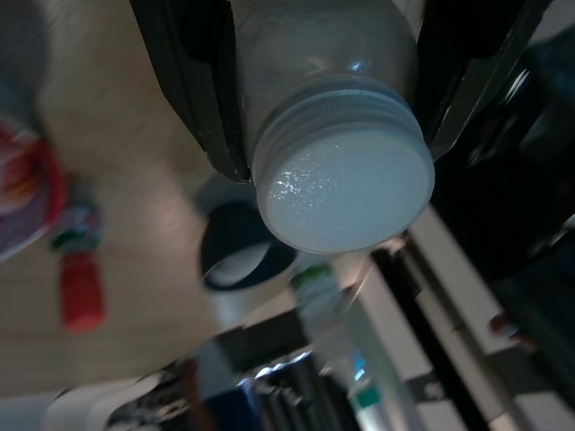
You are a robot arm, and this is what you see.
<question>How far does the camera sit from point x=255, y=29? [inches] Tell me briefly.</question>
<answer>Seen from the camera, point x=255, y=29 lies at a depth of 2.9 in.</answer>
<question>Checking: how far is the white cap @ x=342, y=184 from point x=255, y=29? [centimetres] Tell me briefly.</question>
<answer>Taking depth into account, the white cap @ x=342, y=184 and point x=255, y=29 are 3.8 cm apart.</answer>
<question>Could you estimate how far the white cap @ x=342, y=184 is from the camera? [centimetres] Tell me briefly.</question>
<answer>The z-distance from the camera to the white cap @ x=342, y=184 is 7.0 cm.</answer>
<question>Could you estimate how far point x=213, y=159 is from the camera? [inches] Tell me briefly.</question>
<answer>The camera is separated from point x=213, y=159 by 3.3 in.</answer>
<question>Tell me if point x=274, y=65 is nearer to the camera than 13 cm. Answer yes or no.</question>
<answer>yes</answer>
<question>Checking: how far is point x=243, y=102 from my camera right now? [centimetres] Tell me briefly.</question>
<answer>The range from the camera to point x=243, y=102 is 7.8 cm.</answer>
